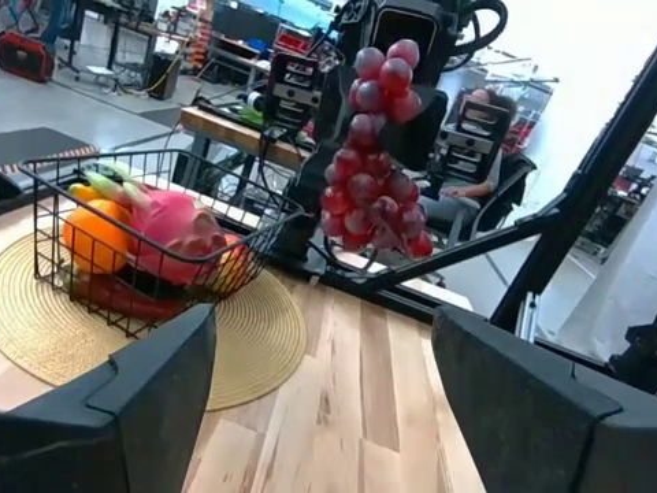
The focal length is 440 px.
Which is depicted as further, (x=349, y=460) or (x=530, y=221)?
(x=530, y=221)

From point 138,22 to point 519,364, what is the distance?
5991mm

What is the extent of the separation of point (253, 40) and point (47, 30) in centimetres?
220.3

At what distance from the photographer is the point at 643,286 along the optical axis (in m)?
2.483

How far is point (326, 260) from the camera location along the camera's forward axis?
2.388 ft

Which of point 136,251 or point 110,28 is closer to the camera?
point 136,251

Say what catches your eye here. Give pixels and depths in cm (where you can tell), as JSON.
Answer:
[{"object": "grapes", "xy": [379, 151]}, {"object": "pink dragon fruit", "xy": [174, 225], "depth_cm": 41.9}]

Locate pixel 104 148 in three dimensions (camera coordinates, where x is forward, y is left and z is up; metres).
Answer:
(3.327, 1.749, 0.765)

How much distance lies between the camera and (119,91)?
491.1 cm

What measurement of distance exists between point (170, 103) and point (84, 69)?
97.9 cm

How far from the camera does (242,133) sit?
1.605 meters

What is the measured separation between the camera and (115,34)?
492.8 centimetres

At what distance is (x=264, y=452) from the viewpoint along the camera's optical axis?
0.374 meters

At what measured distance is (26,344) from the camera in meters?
0.371

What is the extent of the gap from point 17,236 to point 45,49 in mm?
4679

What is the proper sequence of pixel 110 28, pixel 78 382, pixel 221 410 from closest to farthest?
pixel 78 382
pixel 221 410
pixel 110 28

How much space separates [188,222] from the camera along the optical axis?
431mm

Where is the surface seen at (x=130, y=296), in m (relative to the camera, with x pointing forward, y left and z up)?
(0.443, 0.205, -0.052)
